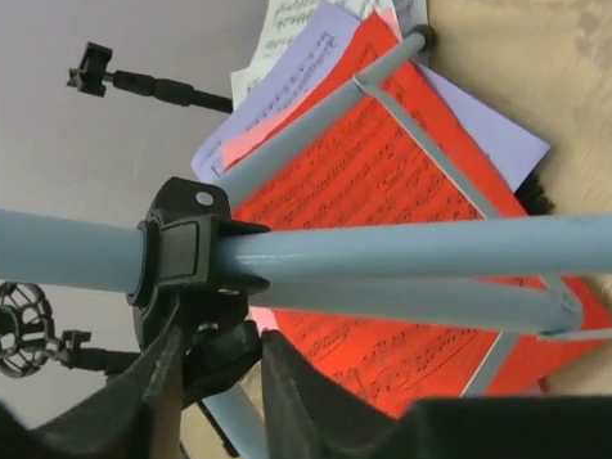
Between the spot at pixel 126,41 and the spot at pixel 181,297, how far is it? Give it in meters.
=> 0.614m
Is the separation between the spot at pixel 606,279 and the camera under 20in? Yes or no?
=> Yes
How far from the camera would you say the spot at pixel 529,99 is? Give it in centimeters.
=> 34.8cm
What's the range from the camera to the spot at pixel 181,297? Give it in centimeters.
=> 14.7cm
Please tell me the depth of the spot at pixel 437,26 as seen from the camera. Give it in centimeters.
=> 42.7cm
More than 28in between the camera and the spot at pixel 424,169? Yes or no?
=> No
